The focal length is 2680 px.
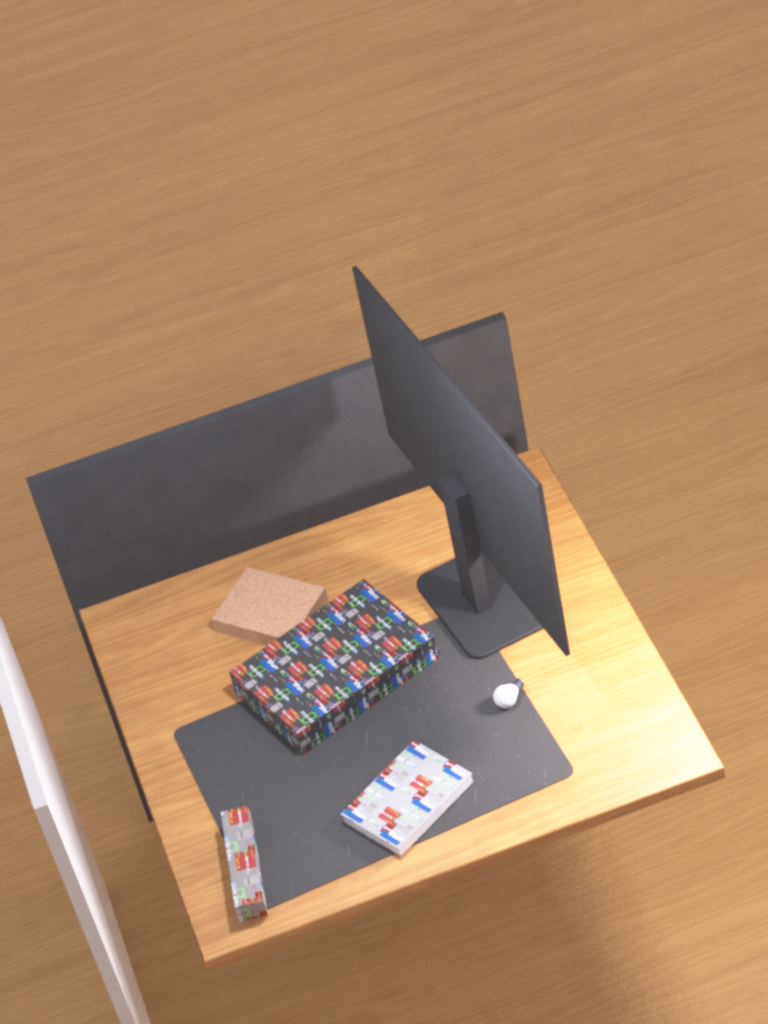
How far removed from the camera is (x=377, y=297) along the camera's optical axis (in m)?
4.189

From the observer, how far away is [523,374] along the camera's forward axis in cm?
585.5

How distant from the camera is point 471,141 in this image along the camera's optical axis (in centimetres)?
646.3

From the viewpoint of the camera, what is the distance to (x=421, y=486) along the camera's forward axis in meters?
4.789

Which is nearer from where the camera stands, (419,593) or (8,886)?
(419,593)

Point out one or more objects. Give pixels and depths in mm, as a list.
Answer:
- box [333, 665]: 4291 mm

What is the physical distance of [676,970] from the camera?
4712 millimetres

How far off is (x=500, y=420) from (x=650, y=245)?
4.822 feet

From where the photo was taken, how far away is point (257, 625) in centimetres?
441.3

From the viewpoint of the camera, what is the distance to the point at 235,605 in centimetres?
445.3

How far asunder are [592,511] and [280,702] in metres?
1.440

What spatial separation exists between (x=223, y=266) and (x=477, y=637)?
2.154 m

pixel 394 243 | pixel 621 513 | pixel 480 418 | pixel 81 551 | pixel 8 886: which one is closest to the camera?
pixel 480 418

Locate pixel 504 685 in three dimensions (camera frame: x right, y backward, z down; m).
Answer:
(0.190, -4.233, 0.274)

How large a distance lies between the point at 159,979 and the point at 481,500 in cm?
126.2

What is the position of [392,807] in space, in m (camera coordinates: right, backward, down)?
(0.013, -4.113, 0.454)

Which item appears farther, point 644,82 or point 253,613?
point 644,82

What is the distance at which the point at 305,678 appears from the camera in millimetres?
4281
